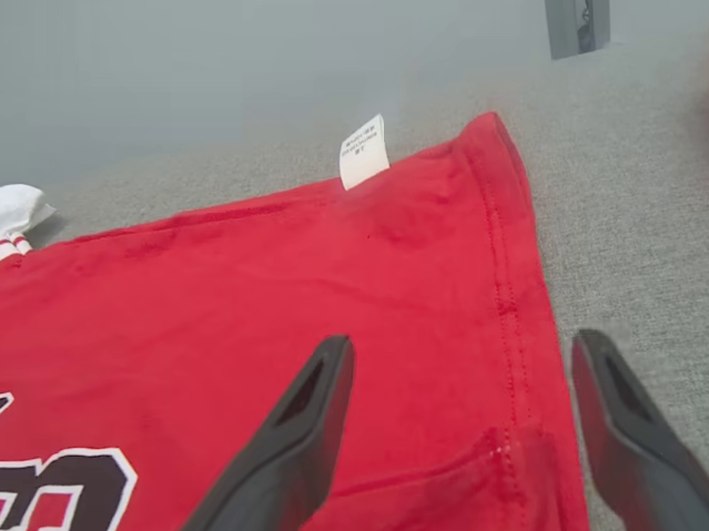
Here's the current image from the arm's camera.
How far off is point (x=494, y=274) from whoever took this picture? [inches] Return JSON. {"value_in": 7.8}
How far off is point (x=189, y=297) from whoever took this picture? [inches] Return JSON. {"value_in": 10.1}
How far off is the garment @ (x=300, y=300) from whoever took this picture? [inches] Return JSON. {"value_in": 9.0}
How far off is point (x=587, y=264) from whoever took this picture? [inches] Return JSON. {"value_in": 7.6}
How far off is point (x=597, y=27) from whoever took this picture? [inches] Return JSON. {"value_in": 22.9}
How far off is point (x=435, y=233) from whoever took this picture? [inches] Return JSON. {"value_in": 8.9}
